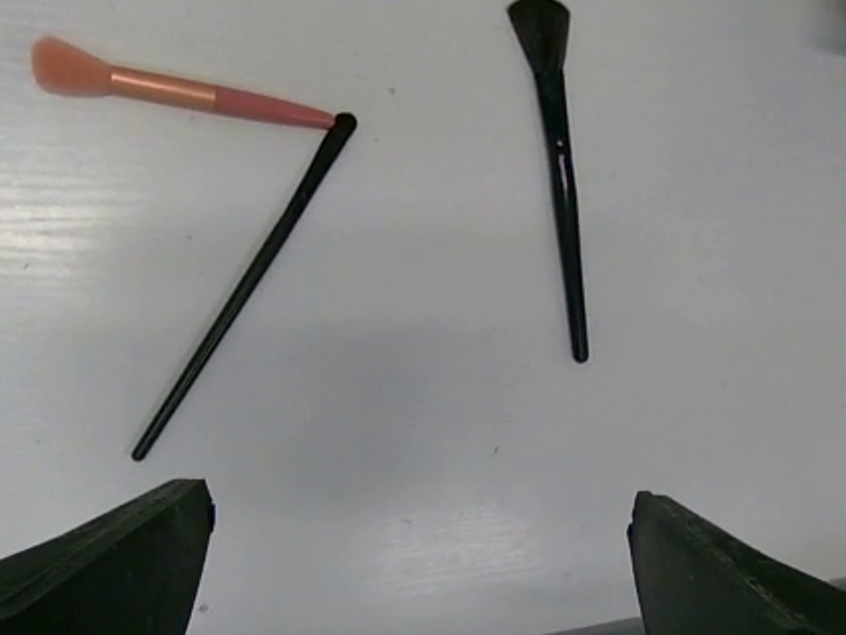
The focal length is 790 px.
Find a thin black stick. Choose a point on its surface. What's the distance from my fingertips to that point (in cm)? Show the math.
Where the fingertips would meet: at (415, 504), depth ~ 14.9 cm
Thin black stick: at (348, 124), depth ~ 34.2 cm
Forward = object depth - fingertip depth = 34.2 - 14.9 = 19.3 cm
Right of the fingertips ~ -3.7 cm
Down from the fingertips ~ -14.4 cm
Straight-line distance = sqrt(forward**2 + right**2 + down**2) = sqrt(19.3**2 + (-3.7)**2 + (-14.4)**2) = 24.4 cm
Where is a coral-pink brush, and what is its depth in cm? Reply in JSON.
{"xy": [68, 70], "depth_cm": 30.0}
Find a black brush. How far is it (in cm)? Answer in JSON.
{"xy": [541, 20], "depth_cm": 36.1}
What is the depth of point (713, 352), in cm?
44.3
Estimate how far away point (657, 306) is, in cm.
42.4
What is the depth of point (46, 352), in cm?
31.8
